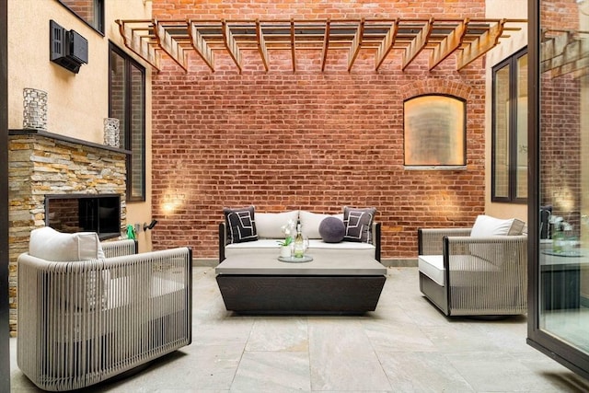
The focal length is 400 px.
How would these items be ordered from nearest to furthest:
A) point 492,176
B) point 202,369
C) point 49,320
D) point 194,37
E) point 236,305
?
point 49,320, point 202,369, point 236,305, point 194,37, point 492,176

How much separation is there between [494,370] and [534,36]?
6.93 feet

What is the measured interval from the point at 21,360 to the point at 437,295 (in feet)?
10.5

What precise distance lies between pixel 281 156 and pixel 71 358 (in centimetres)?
419

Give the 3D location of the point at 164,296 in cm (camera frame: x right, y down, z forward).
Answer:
(-81, 63, 251)

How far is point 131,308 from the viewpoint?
91.3 inches

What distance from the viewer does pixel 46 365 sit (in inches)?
82.2

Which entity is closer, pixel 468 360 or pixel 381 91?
pixel 468 360

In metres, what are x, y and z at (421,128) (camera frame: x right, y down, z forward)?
(1.87, -1.00, 5.91)

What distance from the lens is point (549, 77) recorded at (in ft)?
8.18

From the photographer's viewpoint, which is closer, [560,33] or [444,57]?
[560,33]

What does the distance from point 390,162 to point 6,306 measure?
509 centimetres

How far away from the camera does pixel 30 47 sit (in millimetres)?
3352

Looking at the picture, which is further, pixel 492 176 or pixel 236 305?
pixel 492 176

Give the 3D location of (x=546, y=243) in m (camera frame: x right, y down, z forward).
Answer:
(1.56, 0.29, 2.49)

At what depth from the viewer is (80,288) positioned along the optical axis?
82.9 inches

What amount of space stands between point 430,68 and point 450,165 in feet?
4.66

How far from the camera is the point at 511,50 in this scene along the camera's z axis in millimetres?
5129

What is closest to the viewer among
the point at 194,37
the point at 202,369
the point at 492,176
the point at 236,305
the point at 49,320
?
the point at 49,320

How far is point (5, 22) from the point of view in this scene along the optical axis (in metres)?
1.52

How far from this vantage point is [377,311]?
12.3 ft

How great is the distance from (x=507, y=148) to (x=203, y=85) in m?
4.32

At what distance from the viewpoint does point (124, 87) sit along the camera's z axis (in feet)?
17.3
